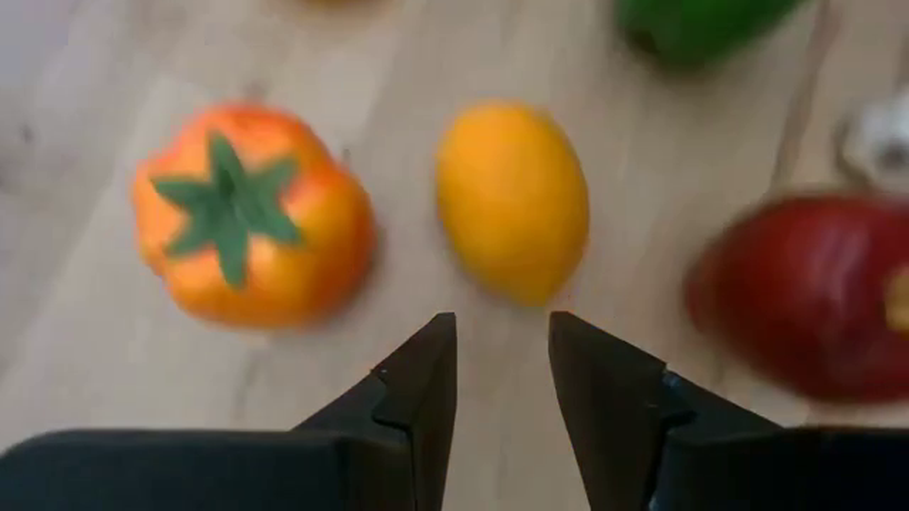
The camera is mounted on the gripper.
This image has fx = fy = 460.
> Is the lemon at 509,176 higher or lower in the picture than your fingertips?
higher
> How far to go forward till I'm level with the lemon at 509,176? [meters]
0.057 m
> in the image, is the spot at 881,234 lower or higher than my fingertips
higher
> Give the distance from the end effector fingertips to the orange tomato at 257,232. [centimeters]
8.1 cm
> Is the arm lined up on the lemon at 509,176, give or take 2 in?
yes
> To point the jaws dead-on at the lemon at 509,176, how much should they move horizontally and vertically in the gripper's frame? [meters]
right by 0.007 m; up by 0.029 m
